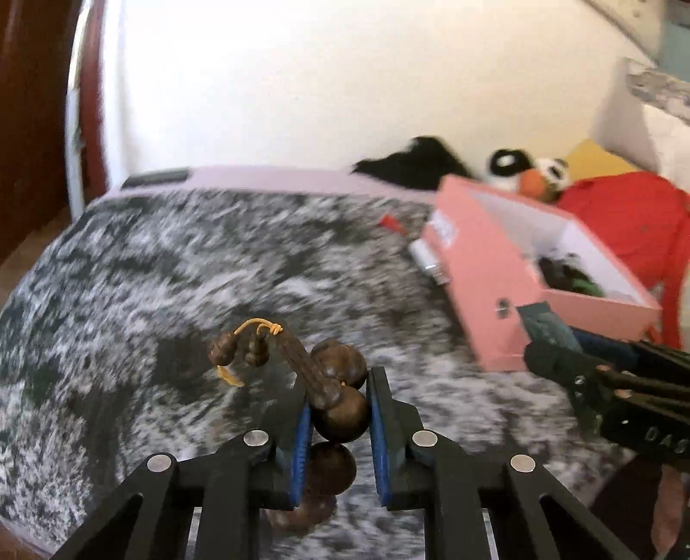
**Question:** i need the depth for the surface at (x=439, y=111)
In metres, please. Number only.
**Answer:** 0.731

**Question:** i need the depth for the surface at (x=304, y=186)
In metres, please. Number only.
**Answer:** 0.615

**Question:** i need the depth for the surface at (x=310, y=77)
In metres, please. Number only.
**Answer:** 0.647

